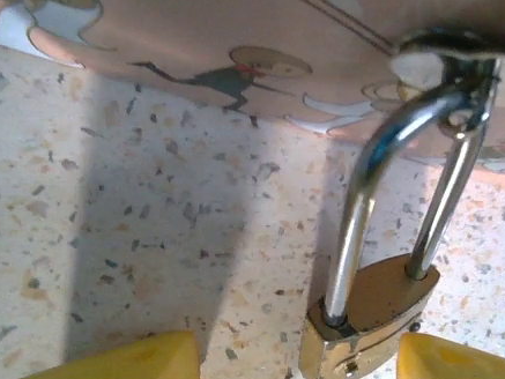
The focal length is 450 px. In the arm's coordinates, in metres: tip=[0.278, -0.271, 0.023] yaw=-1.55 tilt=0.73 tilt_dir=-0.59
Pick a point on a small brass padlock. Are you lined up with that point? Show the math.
Small brass padlock: pixel (368, 320)
Going straight down, the gripper lands at: (294, 357)
Gap right in the image: about 0.009 m
Gap up in the image: about 0.009 m
Image right, in the arm's axes = (cos(yaw), sin(yaw)) = (cos(-1.55), sin(-1.55)) = (0.021, -1.000)
Image up, in the arm's axes = (-sin(yaw), cos(yaw)) = (1.000, 0.021)
Move = gap right * image right + gap up * image up = 0.009 * (0.021, -1.000) + 0.009 * (1.000, 0.021) = (0.009, -0.009) m
Target = tip + move = (0.278, -0.271) + (0.009, -0.009) = (0.287, -0.280) m
Distance to move = sqrt(0.009^2 + (-0.009)^2) = 0.013 m
Lined up (within 0.02 m)? 0.013 < 0.02, so yes
